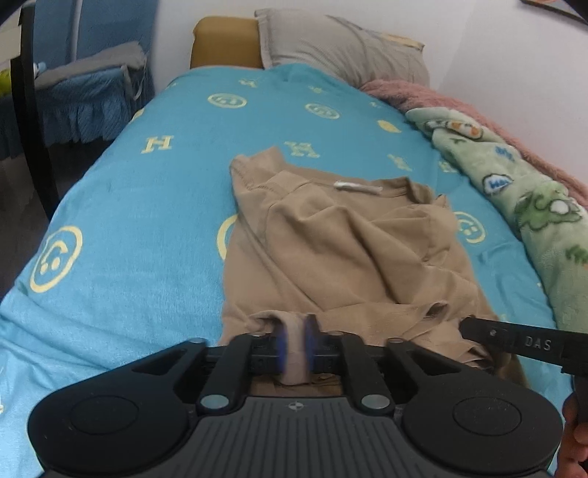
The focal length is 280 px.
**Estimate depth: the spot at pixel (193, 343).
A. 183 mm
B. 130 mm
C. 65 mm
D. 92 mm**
D

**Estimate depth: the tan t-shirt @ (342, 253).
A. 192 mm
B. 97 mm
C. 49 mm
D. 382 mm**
A

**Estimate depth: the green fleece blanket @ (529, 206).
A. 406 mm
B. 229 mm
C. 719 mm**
A

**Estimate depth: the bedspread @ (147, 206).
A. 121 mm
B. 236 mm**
B

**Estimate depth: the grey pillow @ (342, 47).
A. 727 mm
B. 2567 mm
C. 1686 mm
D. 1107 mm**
A

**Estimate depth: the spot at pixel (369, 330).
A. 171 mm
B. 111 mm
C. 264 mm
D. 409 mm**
A

